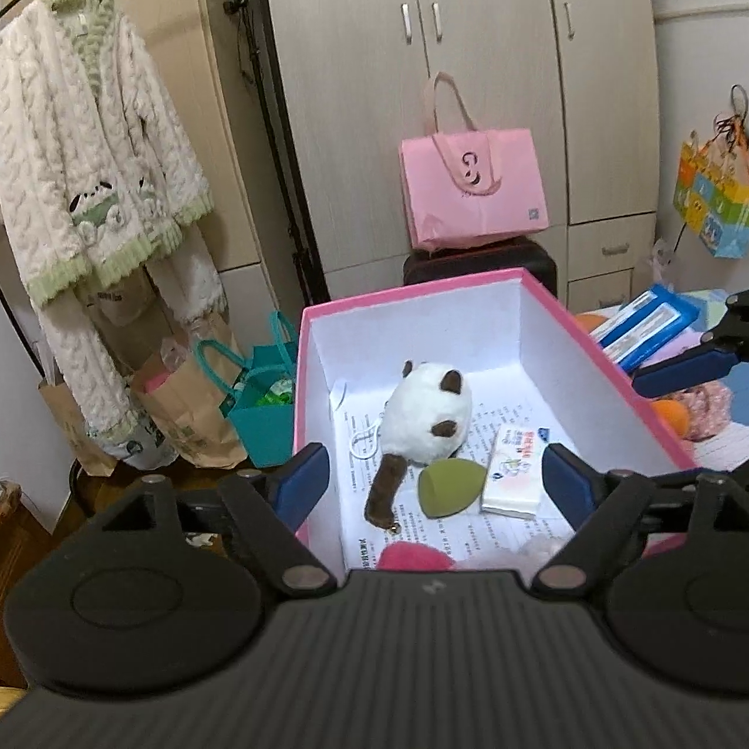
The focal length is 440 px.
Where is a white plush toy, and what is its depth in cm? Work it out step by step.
Location: (427, 413)
Edge pixels: (379, 437), (449, 456)
Span in the image = √((449 - 379)² + (456 - 437)²) = 73 px
Real span ≈ 5.7 cm
Depth = focal length × real span / span in the image = 440 × 5.7 / 73 = 34.4 cm
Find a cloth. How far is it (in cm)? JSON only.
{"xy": [98, 172], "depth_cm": 60.1}
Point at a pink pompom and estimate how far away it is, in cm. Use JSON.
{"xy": [401, 556], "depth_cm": 24.8}
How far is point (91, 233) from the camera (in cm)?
61.5
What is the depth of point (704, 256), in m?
1.076
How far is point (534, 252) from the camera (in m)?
1.015
